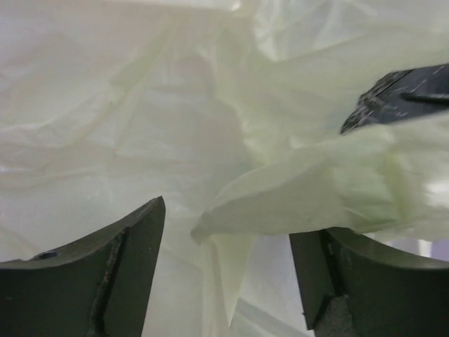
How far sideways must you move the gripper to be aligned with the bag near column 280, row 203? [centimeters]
right: 2.0
